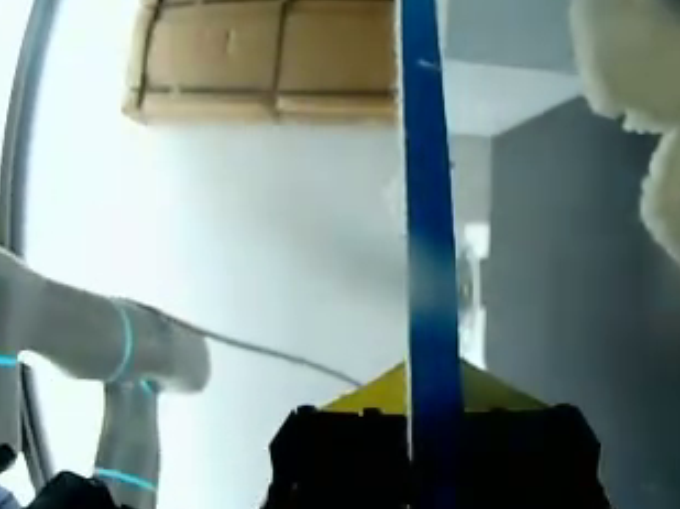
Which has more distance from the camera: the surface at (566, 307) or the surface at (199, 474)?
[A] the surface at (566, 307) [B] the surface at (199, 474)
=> [B] the surface at (199, 474)
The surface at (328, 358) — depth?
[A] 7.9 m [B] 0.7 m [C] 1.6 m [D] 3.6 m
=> [C] 1.6 m
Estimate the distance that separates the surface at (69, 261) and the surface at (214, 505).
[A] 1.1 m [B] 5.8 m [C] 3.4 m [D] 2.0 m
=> [A] 1.1 m
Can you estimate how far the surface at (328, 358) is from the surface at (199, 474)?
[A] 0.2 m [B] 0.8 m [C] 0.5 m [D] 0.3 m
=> [B] 0.8 m
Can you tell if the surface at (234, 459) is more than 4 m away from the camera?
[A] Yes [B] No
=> [B] No
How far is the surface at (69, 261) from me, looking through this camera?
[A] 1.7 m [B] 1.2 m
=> [A] 1.7 m
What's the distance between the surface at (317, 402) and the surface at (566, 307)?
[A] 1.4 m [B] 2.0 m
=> [A] 1.4 m
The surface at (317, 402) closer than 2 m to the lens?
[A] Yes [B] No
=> [A] Yes
